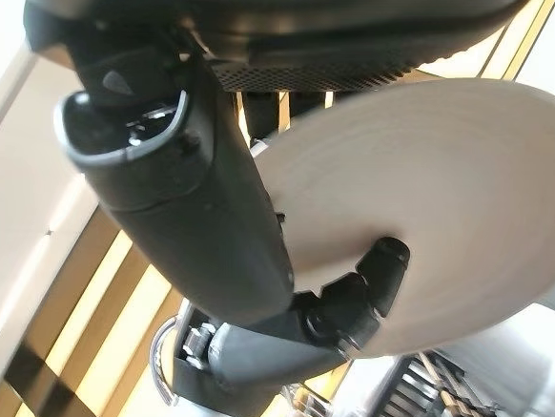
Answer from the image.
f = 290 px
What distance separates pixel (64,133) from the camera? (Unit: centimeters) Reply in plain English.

Relative to the camera, pixel (64,133) sits at a depth of 4.7 cm.

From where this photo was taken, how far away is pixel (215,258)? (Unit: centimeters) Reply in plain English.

From where the picture was taken, pixel (215,258) is about 6.3 cm away.

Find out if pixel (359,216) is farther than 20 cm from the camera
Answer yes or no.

no

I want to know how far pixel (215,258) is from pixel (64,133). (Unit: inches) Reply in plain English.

Pixel (215,258) and pixel (64,133) sit about 1.4 in from each other.

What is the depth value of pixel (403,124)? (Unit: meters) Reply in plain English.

Pixel (403,124) sits 0.095 m from the camera.

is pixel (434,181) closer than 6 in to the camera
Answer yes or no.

yes

